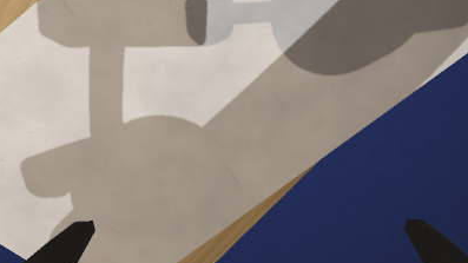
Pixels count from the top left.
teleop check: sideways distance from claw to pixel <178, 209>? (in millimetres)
65 left
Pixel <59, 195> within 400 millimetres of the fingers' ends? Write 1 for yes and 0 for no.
1
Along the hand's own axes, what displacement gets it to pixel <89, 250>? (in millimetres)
142 left; 149 down; 130 forward
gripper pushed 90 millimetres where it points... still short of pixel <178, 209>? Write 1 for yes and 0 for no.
1
